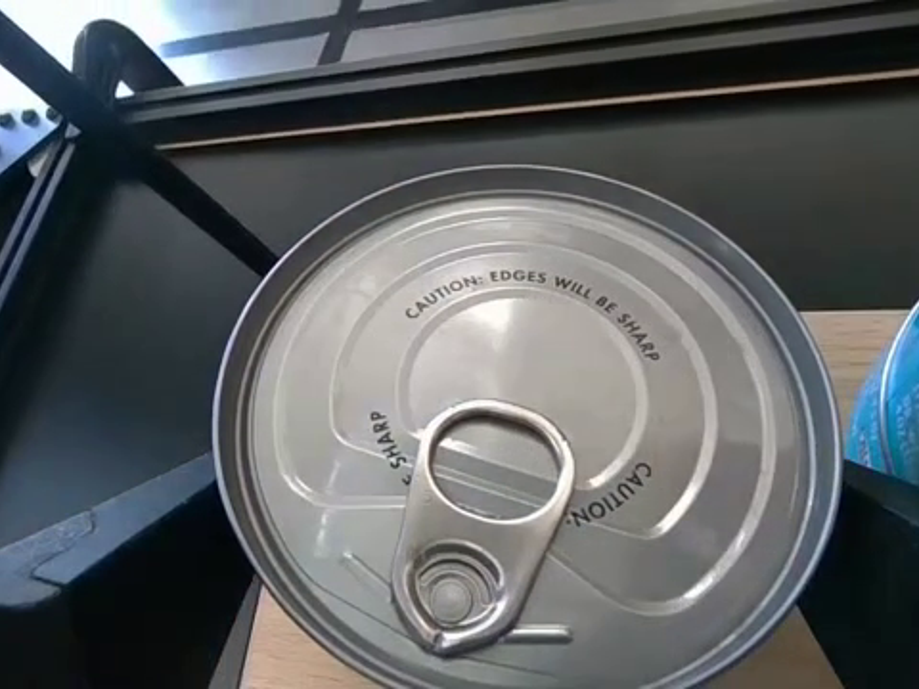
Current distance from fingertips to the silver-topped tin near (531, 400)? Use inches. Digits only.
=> 1.0
